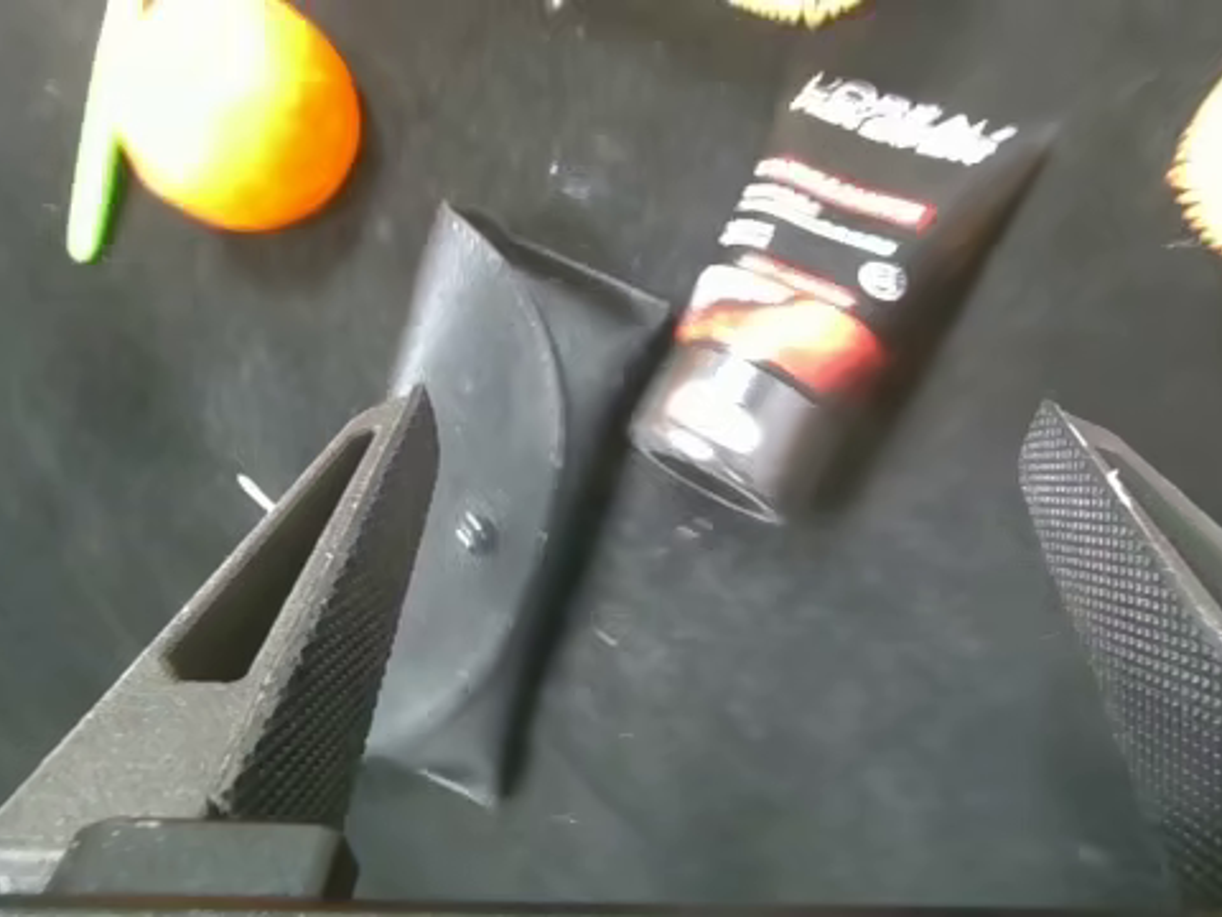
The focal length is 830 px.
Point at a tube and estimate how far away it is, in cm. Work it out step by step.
Position in the image: (889, 177)
Opposite edges: (725, 226), (914, 331)
Apparent size = √((914 − 725)² + (331 − 226)²) = 216 px
Actual size ≈ 5.6 cm
Depth = focal length × actual size / apparent size = 830 × 5.6 / 216 = 21.5 cm
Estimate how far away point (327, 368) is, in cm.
29.1
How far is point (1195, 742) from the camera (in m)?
0.089
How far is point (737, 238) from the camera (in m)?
0.214
